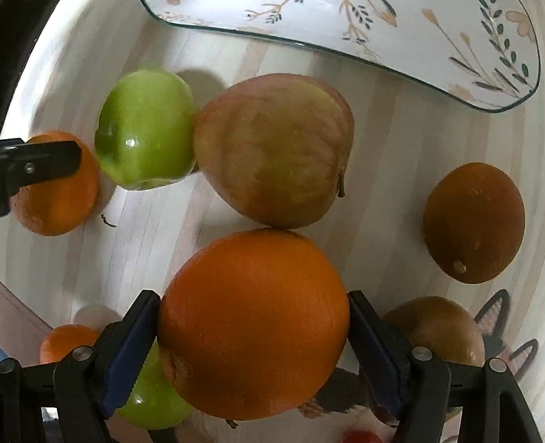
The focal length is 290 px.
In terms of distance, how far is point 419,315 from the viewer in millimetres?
109

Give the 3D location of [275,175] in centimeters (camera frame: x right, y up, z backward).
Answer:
(0.1, 1.6, -9.7)

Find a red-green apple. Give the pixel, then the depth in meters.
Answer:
[274,150], 0.094 meters

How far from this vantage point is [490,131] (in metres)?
0.134

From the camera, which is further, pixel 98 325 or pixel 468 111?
pixel 98 325

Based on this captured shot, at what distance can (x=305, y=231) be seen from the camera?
14.8 cm

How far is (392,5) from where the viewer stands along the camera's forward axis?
131mm

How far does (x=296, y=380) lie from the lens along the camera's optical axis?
0.271 ft

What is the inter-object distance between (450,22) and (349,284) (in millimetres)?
179

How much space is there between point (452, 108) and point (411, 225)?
75 mm

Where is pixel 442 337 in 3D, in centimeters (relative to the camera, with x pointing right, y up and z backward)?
(7.2, -4.8, -9.8)

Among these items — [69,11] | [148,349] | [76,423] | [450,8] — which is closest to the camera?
[76,423]

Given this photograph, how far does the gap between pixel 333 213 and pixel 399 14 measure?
0.434ft

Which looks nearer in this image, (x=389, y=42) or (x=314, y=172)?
(x=314, y=172)

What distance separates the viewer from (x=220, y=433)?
0.521 ft

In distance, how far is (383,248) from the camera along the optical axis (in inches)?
5.70

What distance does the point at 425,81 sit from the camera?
0.118 m

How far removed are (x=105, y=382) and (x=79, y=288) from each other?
0.463 ft
